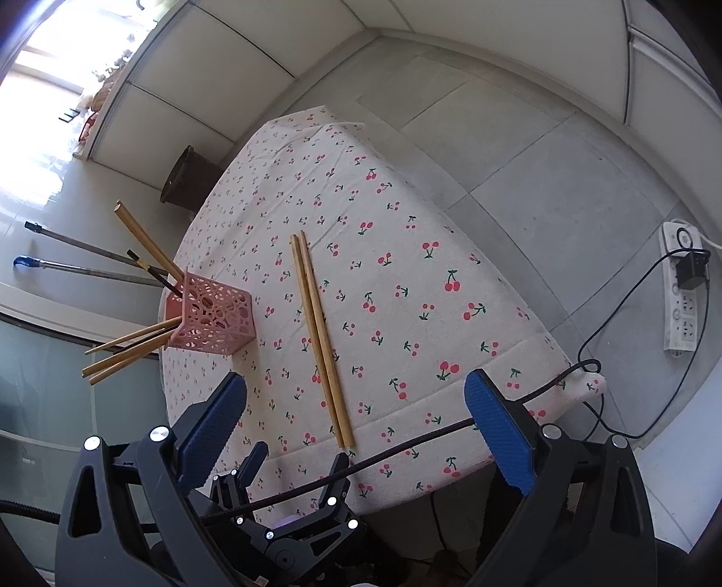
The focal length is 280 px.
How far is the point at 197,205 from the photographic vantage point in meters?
0.97

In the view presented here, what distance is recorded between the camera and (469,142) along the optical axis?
0.52 meters

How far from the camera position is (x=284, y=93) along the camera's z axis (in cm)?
96.7

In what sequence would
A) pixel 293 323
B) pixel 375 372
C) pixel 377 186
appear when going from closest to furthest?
pixel 375 372, pixel 377 186, pixel 293 323

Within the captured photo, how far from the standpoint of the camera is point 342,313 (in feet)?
0.86

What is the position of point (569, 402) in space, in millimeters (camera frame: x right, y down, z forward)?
(146, 71, 139)

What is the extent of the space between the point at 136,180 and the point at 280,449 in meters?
1.39

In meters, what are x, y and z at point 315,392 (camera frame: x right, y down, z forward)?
(-0.040, 0.092, 0.261)

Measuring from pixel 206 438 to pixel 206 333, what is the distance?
0.25m

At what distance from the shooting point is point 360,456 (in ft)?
0.71

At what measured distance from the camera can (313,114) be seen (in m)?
0.46

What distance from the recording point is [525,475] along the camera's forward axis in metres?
0.06

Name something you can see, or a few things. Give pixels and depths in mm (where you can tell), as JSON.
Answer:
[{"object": "holder", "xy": [212, 319], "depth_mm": 290}, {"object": "dark bin", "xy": [189, 179], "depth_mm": 859}, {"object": "power strip", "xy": [684, 289]}]

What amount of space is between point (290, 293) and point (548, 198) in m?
0.47

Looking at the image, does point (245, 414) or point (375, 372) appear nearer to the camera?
point (375, 372)

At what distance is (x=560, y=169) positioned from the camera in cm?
38.7

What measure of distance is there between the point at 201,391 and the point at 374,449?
329 millimetres

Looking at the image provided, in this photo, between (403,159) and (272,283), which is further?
(403,159)
